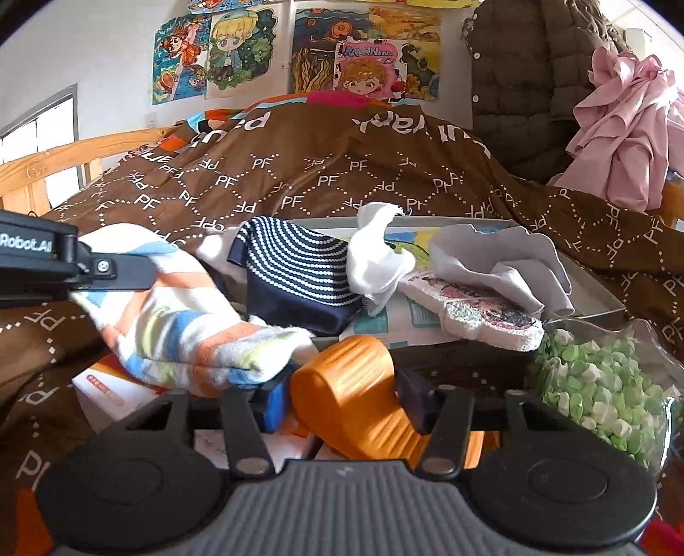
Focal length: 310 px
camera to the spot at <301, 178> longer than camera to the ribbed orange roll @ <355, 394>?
Yep
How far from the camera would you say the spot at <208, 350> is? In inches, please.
4.8 inches
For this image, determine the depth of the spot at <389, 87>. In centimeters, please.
91.8 centimeters
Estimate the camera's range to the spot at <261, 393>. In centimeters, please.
9.4 centimeters
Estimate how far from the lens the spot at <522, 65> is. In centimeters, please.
53.9 centimeters
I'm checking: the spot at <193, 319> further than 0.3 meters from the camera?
Nope
